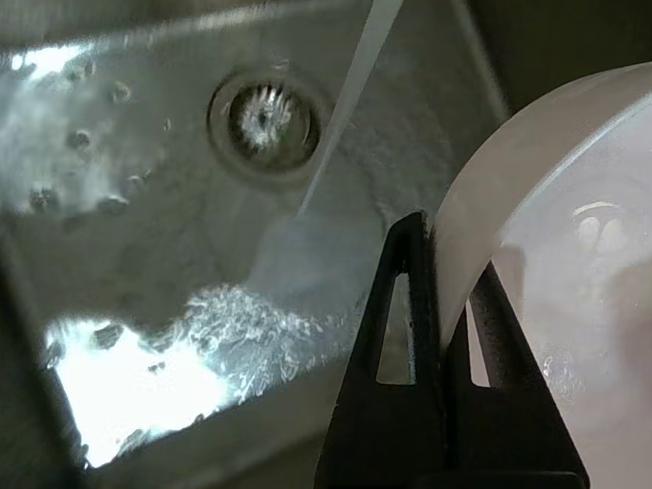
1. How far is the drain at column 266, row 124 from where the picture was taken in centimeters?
47.7 centimeters
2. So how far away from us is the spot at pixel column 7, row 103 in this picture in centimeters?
43.1 centimeters
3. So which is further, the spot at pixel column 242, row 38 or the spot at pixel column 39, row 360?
the spot at pixel column 242, row 38
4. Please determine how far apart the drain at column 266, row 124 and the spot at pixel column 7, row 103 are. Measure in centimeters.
20.5 centimeters
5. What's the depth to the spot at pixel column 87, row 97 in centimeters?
44.7 centimeters
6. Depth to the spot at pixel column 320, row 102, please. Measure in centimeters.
49.0 centimeters
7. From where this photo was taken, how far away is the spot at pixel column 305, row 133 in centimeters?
48.3 centimeters
